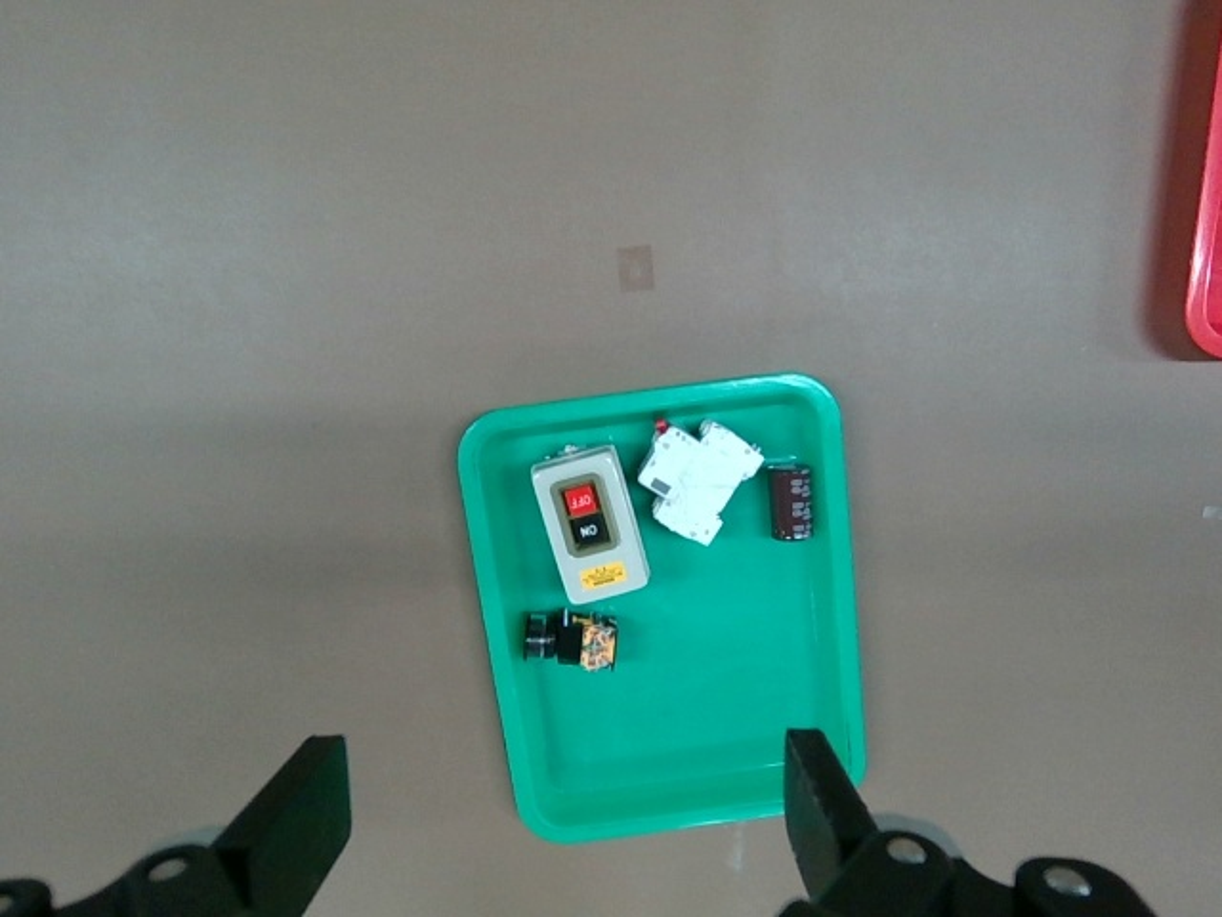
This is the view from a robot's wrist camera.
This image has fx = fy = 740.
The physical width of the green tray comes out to 26 cm.
